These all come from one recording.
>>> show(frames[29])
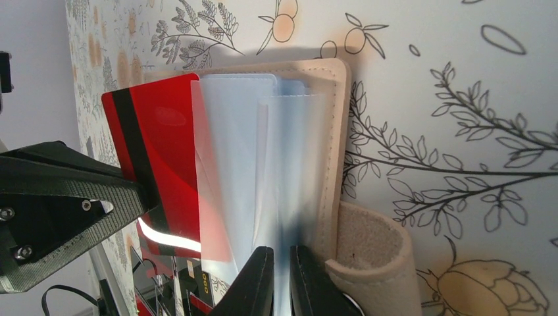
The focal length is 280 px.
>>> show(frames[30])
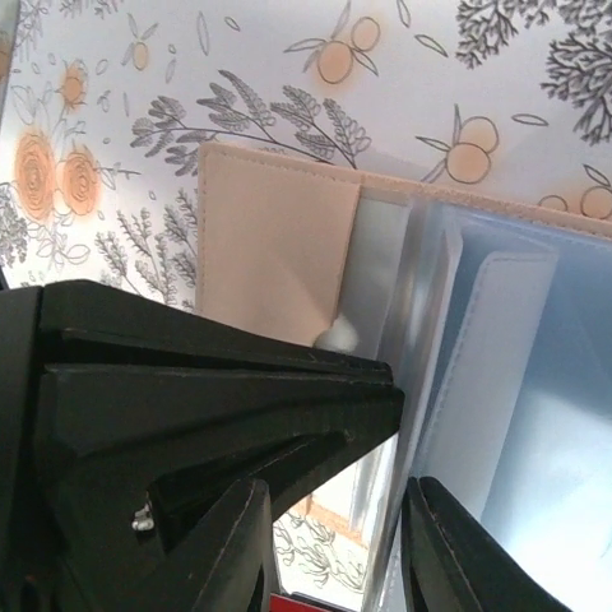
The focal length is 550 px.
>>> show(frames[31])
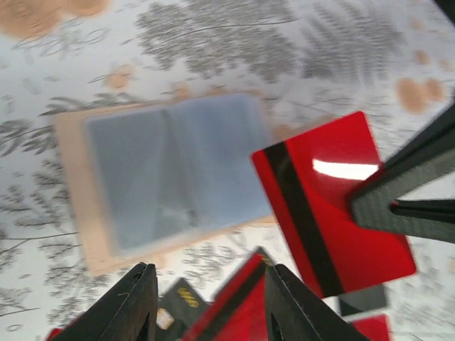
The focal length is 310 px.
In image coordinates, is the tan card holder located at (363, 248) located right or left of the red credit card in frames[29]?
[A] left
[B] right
B
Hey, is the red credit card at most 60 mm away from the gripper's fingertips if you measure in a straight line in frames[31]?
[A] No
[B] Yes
A
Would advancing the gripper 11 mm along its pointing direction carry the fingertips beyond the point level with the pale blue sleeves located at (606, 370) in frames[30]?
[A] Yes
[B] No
B
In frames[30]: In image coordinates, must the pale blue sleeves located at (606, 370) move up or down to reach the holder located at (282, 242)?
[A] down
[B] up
B
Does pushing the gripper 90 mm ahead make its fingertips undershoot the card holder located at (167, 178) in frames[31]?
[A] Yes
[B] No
A
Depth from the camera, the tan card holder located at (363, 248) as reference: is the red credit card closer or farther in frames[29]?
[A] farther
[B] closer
A
